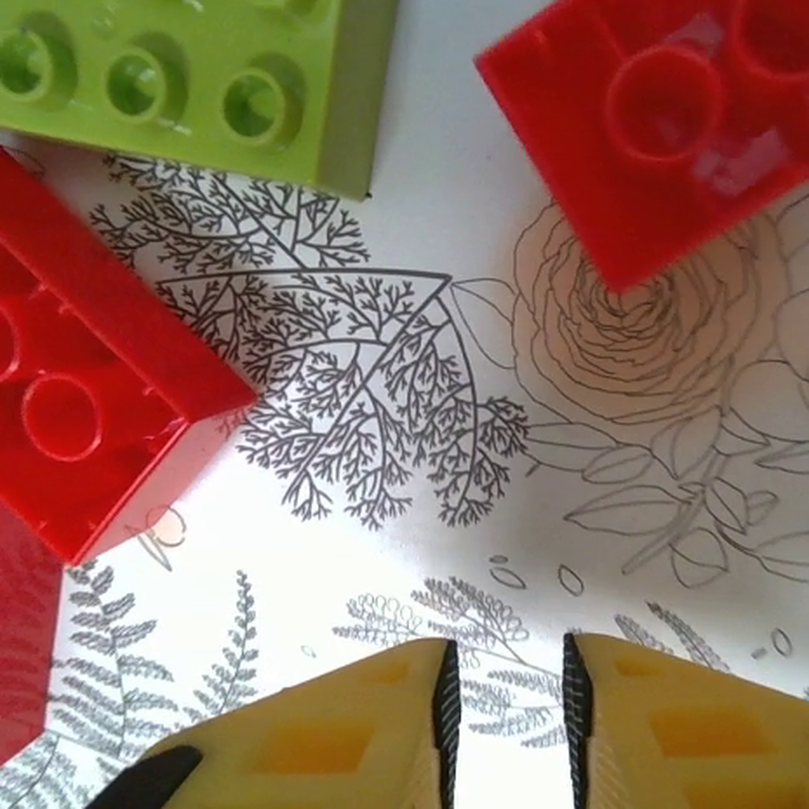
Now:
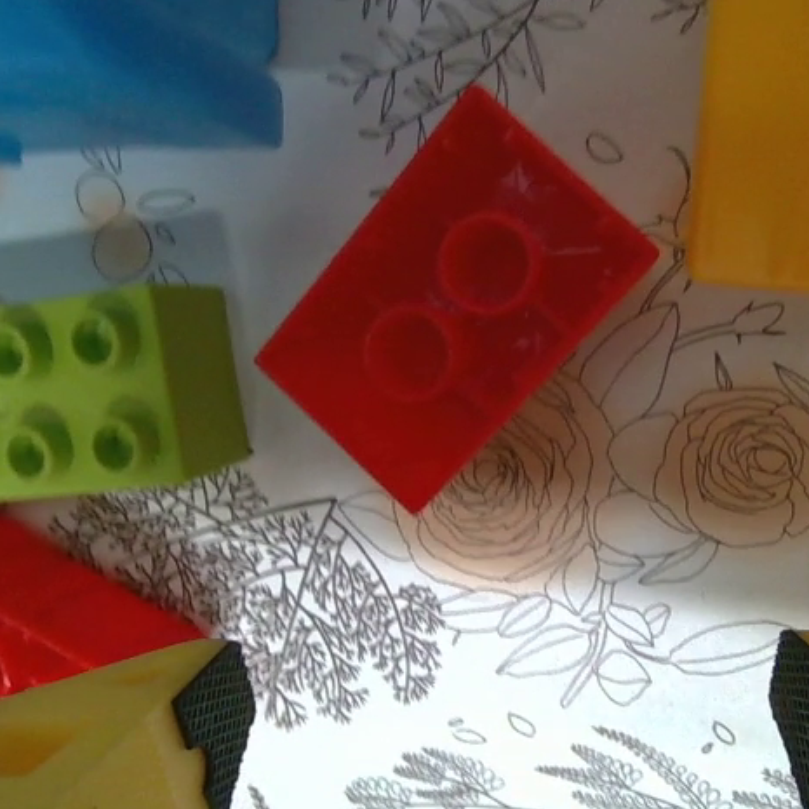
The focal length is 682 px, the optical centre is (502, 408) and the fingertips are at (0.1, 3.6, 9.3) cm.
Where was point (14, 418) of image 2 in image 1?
[125, 39]
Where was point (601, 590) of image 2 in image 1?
[711, 460]
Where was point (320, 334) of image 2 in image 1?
[558, 45]
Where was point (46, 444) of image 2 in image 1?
[163, 79]
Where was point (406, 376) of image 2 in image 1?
[640, 130]
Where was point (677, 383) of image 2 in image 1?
out of view
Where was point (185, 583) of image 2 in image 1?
[237, 325]
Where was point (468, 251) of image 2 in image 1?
[769, 0]
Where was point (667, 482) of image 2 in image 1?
out of view
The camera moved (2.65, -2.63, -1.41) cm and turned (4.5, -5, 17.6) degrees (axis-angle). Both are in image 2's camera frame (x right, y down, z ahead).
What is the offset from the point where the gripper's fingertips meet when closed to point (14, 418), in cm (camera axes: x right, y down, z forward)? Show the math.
In image 1: (125, 39)
Lens distortion: small
Without the rotation = (125, 39) rotated by (-4.5, 5, -17.6) degrees = (131, 231)
Shift in y = 231 - 418 = -187 px
Pixels from centre = 231 - 408 = -177 px
Depth = (focal length * move down - pixels from centre * move ahead) / shift = (682 * (-2.63) - (-177) * (-1.41)) / (-187) = (-1793.66 - 249.57) / (-187) = -2043.23 / (-187) = 10.9 cm
Right of the camera = (x - centre x) * depth / focal length = (14 - 502) * 10.9 / 682 = -7.8 cm
Down from the camera = (y - centre y) * depth / focal length = (418 - 408) * 10.9 / 682 = 0.2 cm
Offset = (right, down, depth) - fingertips = (-7.8, 0.2, 10.9) - (0.1, 3.6, 9.3) = (-7.9, -3.4, 1.6) cm
Is that point where the fingertips would close? no
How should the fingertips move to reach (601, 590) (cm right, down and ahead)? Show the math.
In image 1: (711, 460)
Lens distortion: small
Without the rotation = (711, 460) rotated by (-4.5, 5, -17.6) degrees = (793, 438)
Shift in x = 793 - 601 = 192 px
Pixels from centre = 793 - 502 = 291 px
Depth = (focal length * move right - pixels from centre * move ahead) / shift = (682 * 2.65 - 291 * (-1.41)) / 192 = (1807.3 - (-410.31)) / 192 = 2217.61 / 192 = 11.6 cm
Right of the camera = (x - centre x) * depth / focal length = (601 - 502) * 11.6 / 682 = 1.7 cm
Down from the camera = (y - centre y) * depth / focal length = (590 - 408) * 11.6 / 682 = 3.1 cm
Offset = (right, down, depth) - fingertips = (1.7, 3.1, 11.6) - (0.1, 3.6, 9.3) = (1.6, -0.5, 2.3) cm
Is that point where the fingertips would close? no
